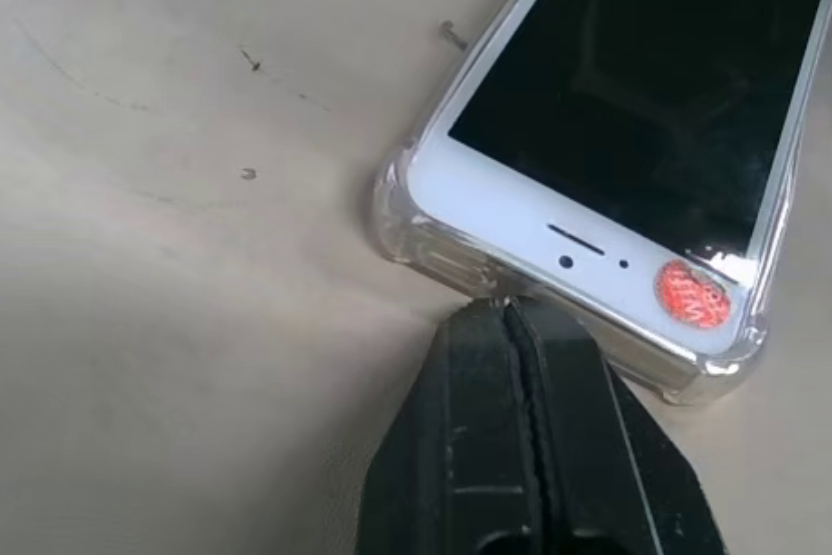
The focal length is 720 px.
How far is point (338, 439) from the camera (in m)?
0.09
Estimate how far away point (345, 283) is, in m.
0.10
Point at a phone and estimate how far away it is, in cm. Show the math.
Position in the image: (606, 146)
Edges: (506, 8), (788, 196)
Apparent size = sqrt((788 - 506)^2 + (196 - 8)^2) = 339 px
Actual size: about 5.8 cm
Distance = focal length * actual size / apparent size = 720 * 5.8 / 339 = 12.3 cm
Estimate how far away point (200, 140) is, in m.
0.11
